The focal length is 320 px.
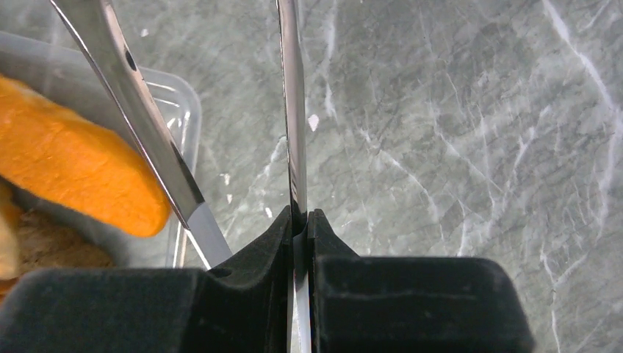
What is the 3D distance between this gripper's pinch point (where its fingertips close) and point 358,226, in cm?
9.4

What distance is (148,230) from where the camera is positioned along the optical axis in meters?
0.215

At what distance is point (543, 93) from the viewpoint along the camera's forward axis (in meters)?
0.199

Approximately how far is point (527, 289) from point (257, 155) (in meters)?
0.218

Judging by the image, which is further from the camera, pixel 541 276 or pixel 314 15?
pixel 541 276

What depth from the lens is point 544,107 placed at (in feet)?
0.658

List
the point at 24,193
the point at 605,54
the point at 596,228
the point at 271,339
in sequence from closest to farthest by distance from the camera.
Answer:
the point at 271,339, the point at 605,54, the point at 596,228, the point at 24,193

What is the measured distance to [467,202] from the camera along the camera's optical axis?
0.722ft

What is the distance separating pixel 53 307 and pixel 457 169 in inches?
8.73

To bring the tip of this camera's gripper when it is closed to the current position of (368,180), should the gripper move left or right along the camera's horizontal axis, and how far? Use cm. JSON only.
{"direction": "right", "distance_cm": 4.2}

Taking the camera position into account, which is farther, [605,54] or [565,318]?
[565,318]

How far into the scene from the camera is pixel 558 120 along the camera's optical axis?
0.660 feet

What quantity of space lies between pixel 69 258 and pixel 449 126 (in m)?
0.291

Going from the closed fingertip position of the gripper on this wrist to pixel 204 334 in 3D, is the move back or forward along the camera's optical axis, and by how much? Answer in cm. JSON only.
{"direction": "back", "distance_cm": 11.8}

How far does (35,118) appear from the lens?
8.02 inches

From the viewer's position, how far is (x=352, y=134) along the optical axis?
220 mm

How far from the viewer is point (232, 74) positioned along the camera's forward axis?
22.0 centimetres

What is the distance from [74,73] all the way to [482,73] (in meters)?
0.286

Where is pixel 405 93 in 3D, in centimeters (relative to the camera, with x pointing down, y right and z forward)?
(-5.3, 5.8, 20.9)

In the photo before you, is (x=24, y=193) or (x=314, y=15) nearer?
(x=314, y=15)

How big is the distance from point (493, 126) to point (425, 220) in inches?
3.04

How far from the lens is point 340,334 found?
30 millimetres

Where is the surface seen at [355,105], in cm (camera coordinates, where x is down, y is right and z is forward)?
(-4.7, 2.6, 21.5)

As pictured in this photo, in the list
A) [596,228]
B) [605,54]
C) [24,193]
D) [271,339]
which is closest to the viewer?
[271,339]

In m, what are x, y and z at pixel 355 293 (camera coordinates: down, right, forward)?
(0.012, 0.004, 0.032)

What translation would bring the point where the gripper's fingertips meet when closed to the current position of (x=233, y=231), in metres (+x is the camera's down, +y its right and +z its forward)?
(0.025, -0.059, 0.098)

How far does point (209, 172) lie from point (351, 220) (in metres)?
0.112
